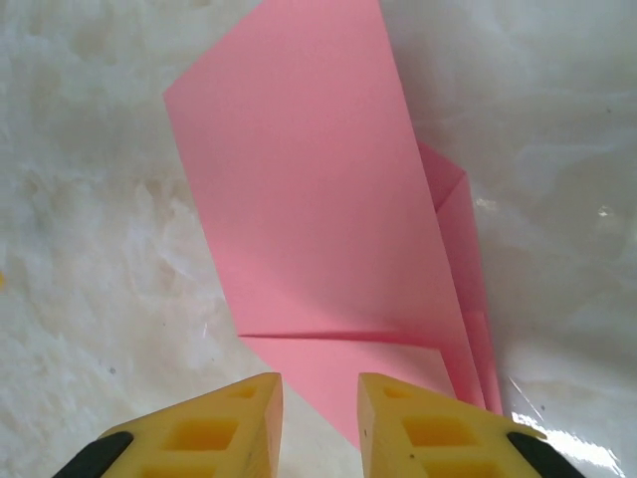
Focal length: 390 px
Tell me how far into the scene pixel <97, 430> sits, measured from the camera.
[A] 0.401 m
[B] 0.752 m
[C] 0.114 m
[D] 0.214 m
Answer: D
Calculate the distance from pixel <316, 357> to pixel <402, 135>.
[A] 0.148 m
[B] 0.081 m
Answer: B
Estimate depth: pixel <609, 199>.
[A] 0.140 m
[B] 0.099 m
[C] 0.198 m
[D] 0.281 m
Answer: B
Taking depth into account, what's the distance between pixel <609, 199> and pixel <170, 336>?
[A] 0.170 m
[B] 0.254 m
[C] 0.114 m
[D] 0.378 m
Answer: A
Compared to pixel <316, 357>, how much farther from the lens is pixel <170, 336>?
[A] 0.073 m
[B] 0.035 m
[C] 0.017 m
Answer: B
Measure how far pixel <420, 269> and pixel <97, 430> are from each other.
[A] 0.055 m
[B] 0.106 m
[C] 0.395 m
[D] 0.205 m
Answer: D
